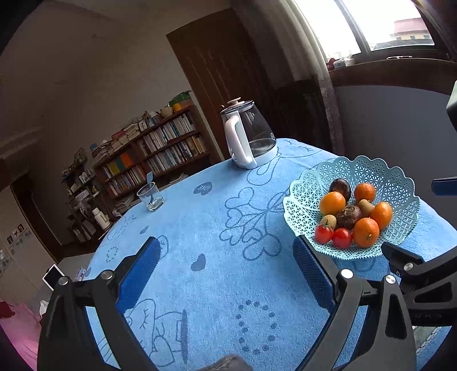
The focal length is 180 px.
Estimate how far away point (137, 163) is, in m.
1.911
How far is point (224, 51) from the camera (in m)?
1.459
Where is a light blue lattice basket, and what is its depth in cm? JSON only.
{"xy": [300, 200], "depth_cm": 26.9}
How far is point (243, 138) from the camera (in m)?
0.457
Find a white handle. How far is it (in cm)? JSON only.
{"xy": [230, 134], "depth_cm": 41.6}
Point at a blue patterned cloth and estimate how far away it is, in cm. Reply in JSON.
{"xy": [227, 287], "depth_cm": 21.8}
